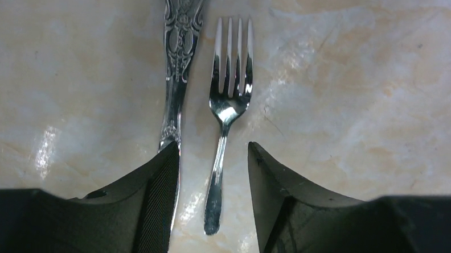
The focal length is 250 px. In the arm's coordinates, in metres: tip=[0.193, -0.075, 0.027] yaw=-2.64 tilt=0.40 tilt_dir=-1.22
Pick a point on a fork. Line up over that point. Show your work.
Fork: at (228, 106)
Spot straight below the gripper: (212, 135)
Error right in the picture ≈ 0.009 m
Error up in the picture ≈ 0.023 m
Picture right, in the arm's axes = (cos(yaw), sin(yaw)) = (cos(-2.64), sin(-2.64)) = (-0.877, -0.481)
Picture up, in the arm's axes = (-sin(yaw), cos(yaw)) = (0.481, -0.877)
Move = error right × picture right + error up × picture up = 0.009 × (-0.877, -0.481) + 0.023 × (0.481, -0.877) = (0.003, -0.025) m
New position = tip + move = (0.193, -0.075) + (0.003, -0.025) = (0.196, -0.100) m
Length of the move = √(0.003² + (-0.025)²) = 0.025 m
Already lined up (within 0.02 m)? 0.025 ≥ 0.02, so no
